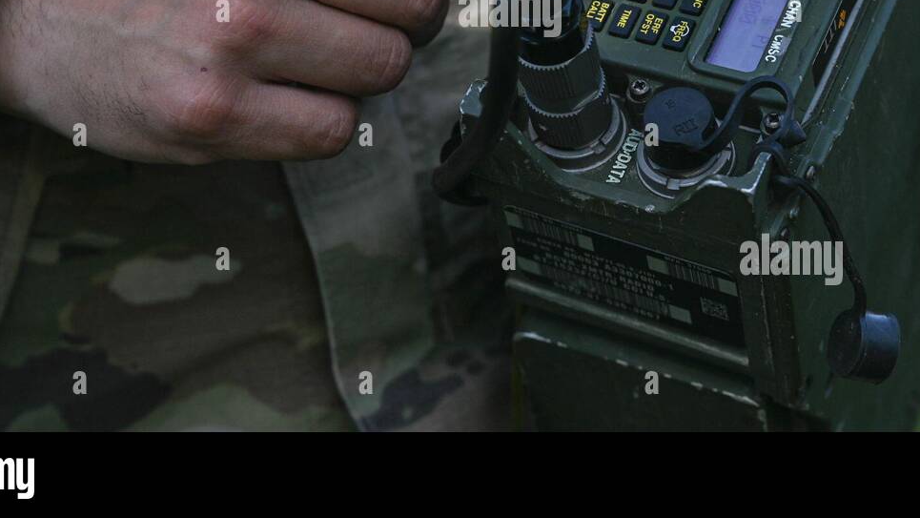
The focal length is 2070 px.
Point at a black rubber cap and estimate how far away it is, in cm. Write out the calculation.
Location: (680, 129)
Opposite edges: (680, 87), (682, 174)
Size in the image = √((682 - 680)² + (174 - 87)²) = 87 px
Actual size ≈ 2.5 cm
Distance from the camera = focal length · actual size / size in the image = 2070 · 2.5 / 87 = 59.5 cm
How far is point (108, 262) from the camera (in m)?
0.73
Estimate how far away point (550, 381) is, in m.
0.69
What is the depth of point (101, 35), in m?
0.65
